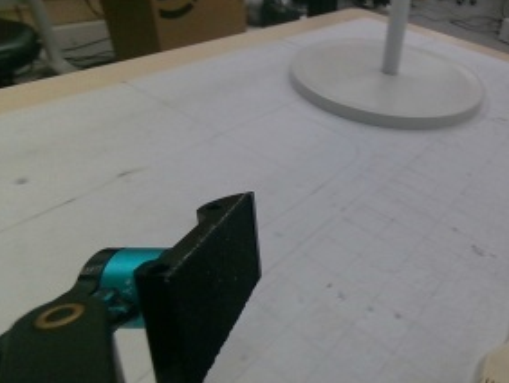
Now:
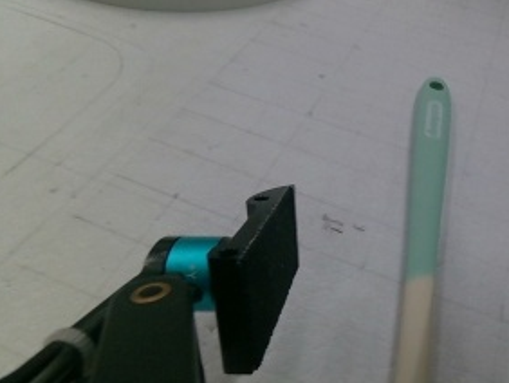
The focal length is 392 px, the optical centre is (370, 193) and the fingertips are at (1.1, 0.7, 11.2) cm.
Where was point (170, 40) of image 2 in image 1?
[382, 142]
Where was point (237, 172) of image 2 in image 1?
[424, 215]
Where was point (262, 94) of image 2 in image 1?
[435, 178]
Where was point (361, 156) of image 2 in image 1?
[494, 220]
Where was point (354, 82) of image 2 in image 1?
[489, 180]
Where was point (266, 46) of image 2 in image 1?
[435, 152]
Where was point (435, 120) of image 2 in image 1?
out of view
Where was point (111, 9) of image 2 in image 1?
[348, 121]
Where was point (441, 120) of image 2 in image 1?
out of view
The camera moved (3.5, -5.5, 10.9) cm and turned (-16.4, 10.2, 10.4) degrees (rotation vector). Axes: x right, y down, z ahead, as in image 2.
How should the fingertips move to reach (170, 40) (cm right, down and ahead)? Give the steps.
Same point in image 1: (382, 142)
Lens distortion: small
Without the rotation = (382, 142) rotated by (16.4, -10.2, -10.4) degrees = (288, 24)
Parallax in x = 288 − 170 = 118 px
Pixels from centre = 288 − 370 = -82 px
Depth = (focal length × move right − pixels from centre × move ahead) ÷ parallax = (392 × 3.5 − (-82) × 10.9) ÷ 118 = (1372 − (-893.8)) ÷ 118 = 2265.8 ÷ 118 = 19.2 cm
Right of the camera = (x − centre x) × depth ÷ focal length = (170 − 370) × 19.2 ÷ 392 = -9.8 cm
Down from the camera = (y − centre y) × depth ÷ focal length = (40 − 193) × 19.2 ÷ 392 = -7.5 cm
Offset = (right, down, depth) − fingertips = (-9.8, -7.5, 19.2) − (1.1, 0.7, 11.2) = (-10.9, -8.2, 8.0) cm
If I closed now, would that point be between the fingertips? no
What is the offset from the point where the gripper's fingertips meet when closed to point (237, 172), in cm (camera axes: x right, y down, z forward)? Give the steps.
Same point in image 1: (424, 215)
Lens distortion: small
Without the rotation = (424, 215) rotated by (16.4, -10.2, -10.4) degrees = (347, 98)
Parallax in x = 347 − 237 = 110 px
Pixels from centre = 347 − 370 = -23 px
Depth = (focal length × move right − pixels from centre × move ahead) ÷ parallax = (392 × 3.5 − (-23) × 10.9) ÷ 110 = (1372 − (-250.7)) ÷ 110 = 1622.7 ÷ 110 = 14.8 cm
Right of the camera = (x − centre x) × depth ÷ focal length = (237 − 370) × 14.8 ÷ 392 = -5.0 cm
Down from the camera = (y − centre y) × depth ÷ focal length = (172 − 193) × 14.8 ÷ 392 = -0.8 cm
Offset = (right, down, depth) − fingertips = (-5.0, -0.8, 14.8) − (1.1, 0.7, 11.2) = (-6.1, -1.5, 3.6) cm
If I closed now, would that point be between the fingertips? no
